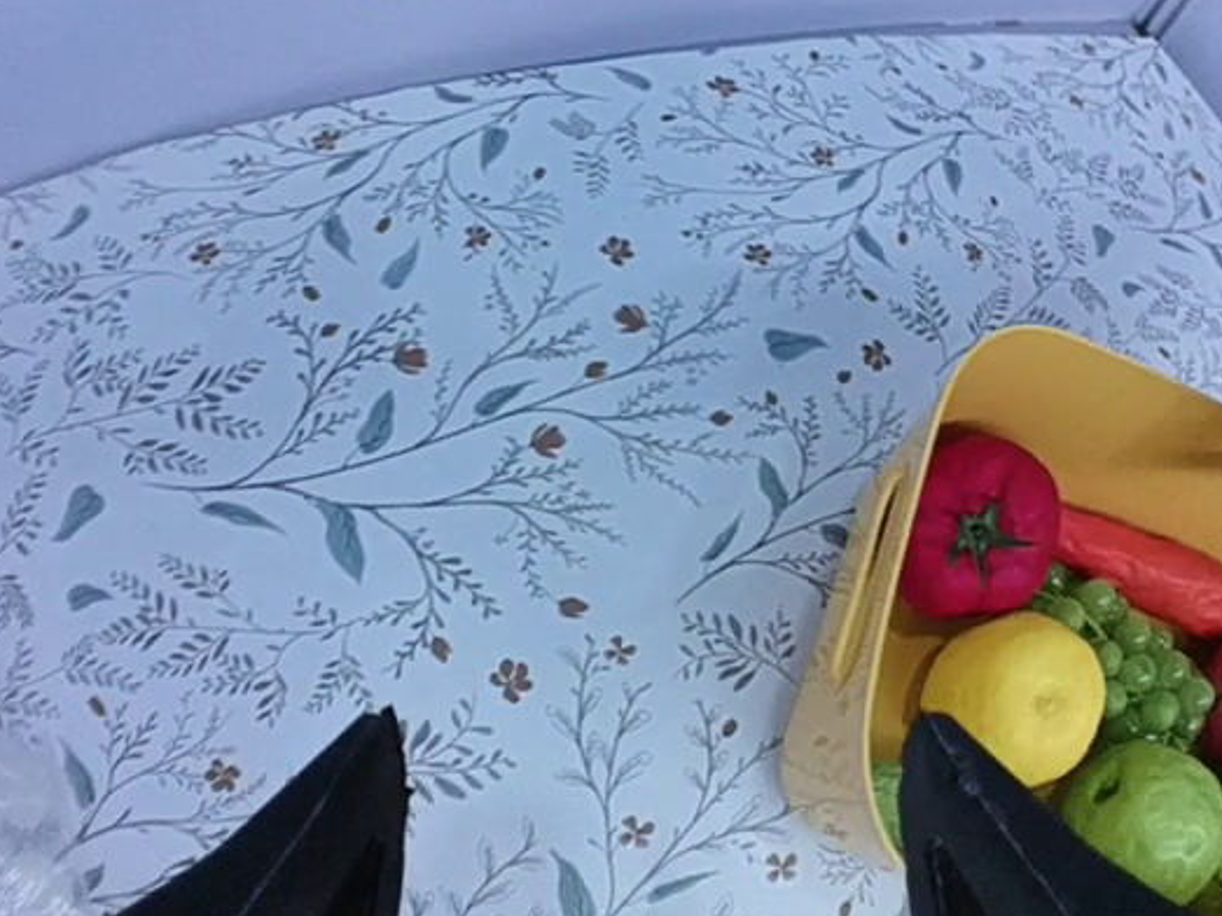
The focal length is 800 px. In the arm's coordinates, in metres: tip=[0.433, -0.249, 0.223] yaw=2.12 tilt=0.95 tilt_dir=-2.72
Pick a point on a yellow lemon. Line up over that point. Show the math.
Yellow lemon: at (1019, 678)
Going straight down, the gripper lands at: (553, 747)
Offset right in the picture ≈ 0.165 m
Offset up in the picture ≈ 0.017 m
Picture right, in the arm's axes = (cos(yaw), sin(yaw)) = (cos(2.12), sin(2.12)) = (-0.522, 0.853)
Picture up, in the arm's axes = (-sin(yaw), cos(yaw)) = (-0.853, -0.522)
Move = offset right × picture right + offset up × picture up = 0.165 × (-0.522, 0.853) + 0.017 × (-0.853, -0.522) = (-0.101, 0.132) m
Target = tip + move = (0.433, -0.249) + (-0.101, 0.132) = (0.332, -0.117) m
Distance to move = √((-0.101)² + 0.132²) = 0.166 m
Lined up to begin with (within 0.02 m)? 0.166 ≥ 0.02, so no
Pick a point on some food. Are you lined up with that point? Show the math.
Food: at (982, 533)
Going straight down, the gripper lands at: (553, 747)
Offset right in the picture ≈ 0.158 m
Offset up in the picture ≈ 0.076 m
Picture right, in the arm's axes = (cos(yaw), sin(yaw)) = (cos(2.12), sin(2.12)) = (-0.522, 0.853)
Picture up, in the arm's axes = (-sin(yaw), cos(yaw)) = (-0.853, -0.522)
Move = offset right × picture right + offset up × picture up = 0.158 × (-0.522, 0.853) + 0.076 × (-0.853, -0.522) = (-0.147, 0.095) m
Target = tip + move = (0.433, -0.249) + (-0.147, 0.095) = (0.286, -0.154) m
Distance to move = √((-0.147)² + 0.095²) = 0.175 m
Lined up (within 0.02 m)? 0.175 ≥ 0.02, so no
